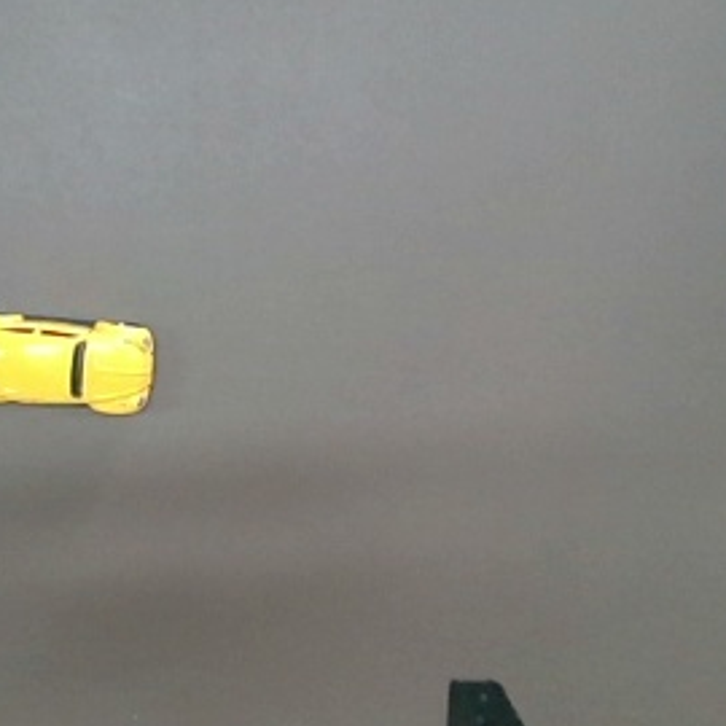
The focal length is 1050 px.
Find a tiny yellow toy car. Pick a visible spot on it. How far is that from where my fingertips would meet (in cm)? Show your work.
Where the fingertips would meet: pixel (144, 701), depth ≈ 16.4 cm
Tiny yellow toy car: pixel (1, 356), depth ≈ 53.0 cm
Forward = object depth - fingertip depth = 53.0 - 16.4 = 36.6 cm
Right of the fingertips ≈ -9.6 cm
Down from the fingertips ≈ -3.7 cm
Straight-line distance = √(forward² + right² + down²) = √(36.6² + (-9.6)² + (-3.7)²) = 38.0 cm
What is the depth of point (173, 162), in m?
0.557
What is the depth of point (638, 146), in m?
0.568
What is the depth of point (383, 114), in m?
0.560
